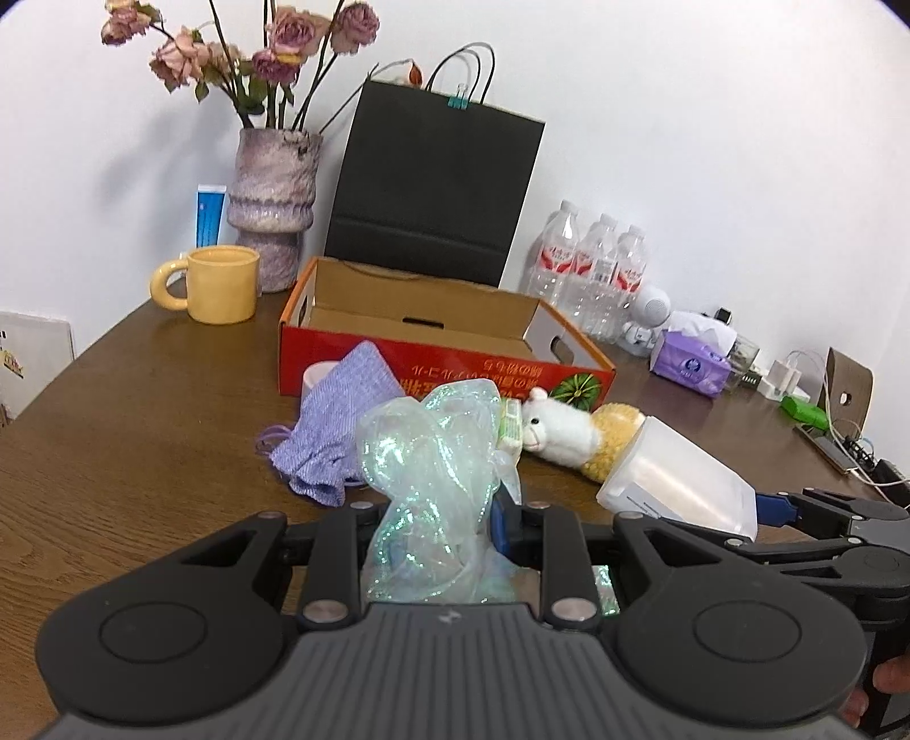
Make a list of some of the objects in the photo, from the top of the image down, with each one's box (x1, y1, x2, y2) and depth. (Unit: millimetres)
- black paper bag: [325, 81, 544, 286]; 527 mm
- ceramic vase: [227, 129, 322, 293]; 497 mm
- blue tube: [196, 186, 227, 248]; 512 mm
- plastic water bottle: [523, 200, 579, 306]; 664 mm
- plastic water bottle: [559, 213, 617, 328]; 686 mm
- plastic water bottle: [582, 225, 648, 343]; 747 mm
- plastic water bottle: [580, 243, 621, 338]; 720 mm
- yellow mug: [150, 246, 259, 325]; 435 mm
- red cardboard box: [279, 258, 615, 410]; 581 mm
- purple tissue box: [650, 331, 731, 398]; 645 mm
- purple cloth: [270, 342, 405, 507]; 267 mm
- plush toy: [522, 388, 645, 483]; 354 mm

